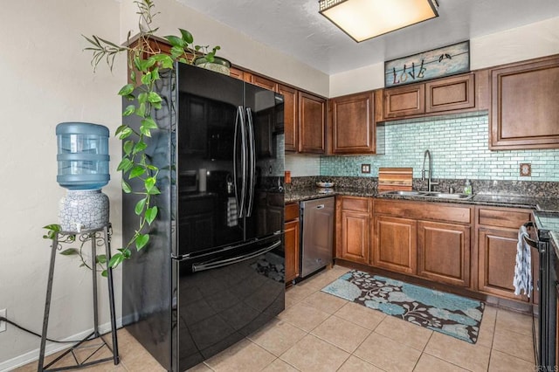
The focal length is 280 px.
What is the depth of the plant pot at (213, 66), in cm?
182.3
